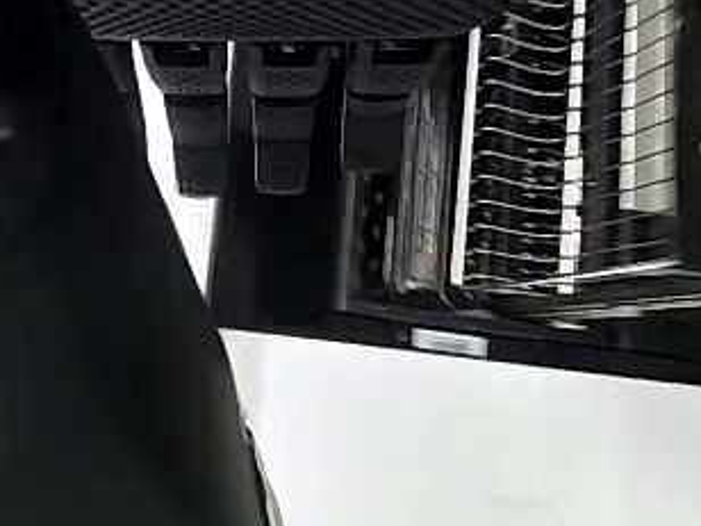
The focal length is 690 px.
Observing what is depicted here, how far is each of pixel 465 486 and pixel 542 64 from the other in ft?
1.22

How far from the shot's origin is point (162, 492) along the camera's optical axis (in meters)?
0.07

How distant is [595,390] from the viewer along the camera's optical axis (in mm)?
615

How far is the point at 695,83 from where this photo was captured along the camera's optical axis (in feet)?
0.91

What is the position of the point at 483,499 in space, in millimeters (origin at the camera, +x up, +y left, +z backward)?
(-182, -99, -564)

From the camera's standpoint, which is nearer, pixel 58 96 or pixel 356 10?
pixel 58 96

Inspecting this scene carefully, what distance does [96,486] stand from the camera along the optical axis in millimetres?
62

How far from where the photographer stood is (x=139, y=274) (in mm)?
60

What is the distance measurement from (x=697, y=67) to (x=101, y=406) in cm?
27.9

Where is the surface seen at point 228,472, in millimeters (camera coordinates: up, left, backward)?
(-23, 13, -75)

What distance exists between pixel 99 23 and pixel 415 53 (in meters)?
0.06

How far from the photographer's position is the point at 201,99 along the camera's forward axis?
13.6 centimetres

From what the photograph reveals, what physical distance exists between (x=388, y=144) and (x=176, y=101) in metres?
0.05

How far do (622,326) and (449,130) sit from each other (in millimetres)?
225

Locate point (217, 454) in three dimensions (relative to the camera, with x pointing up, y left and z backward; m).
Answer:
(-0.020, 0.014, -0.073)

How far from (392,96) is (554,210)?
20.43 inches

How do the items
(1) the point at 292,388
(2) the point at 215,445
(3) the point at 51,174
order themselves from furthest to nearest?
1. (1) the point at 292,388
2. (2) the point at 215,445
3. (3) the point at 51,174

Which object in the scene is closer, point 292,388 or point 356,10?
point 356,10

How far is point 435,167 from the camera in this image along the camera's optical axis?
0.61 metres

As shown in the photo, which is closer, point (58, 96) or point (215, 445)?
point (58, 96)

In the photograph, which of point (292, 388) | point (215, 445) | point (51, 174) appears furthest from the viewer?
point (292, 388)

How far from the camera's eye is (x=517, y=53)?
0.64 metres

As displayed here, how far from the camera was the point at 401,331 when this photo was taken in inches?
22.63
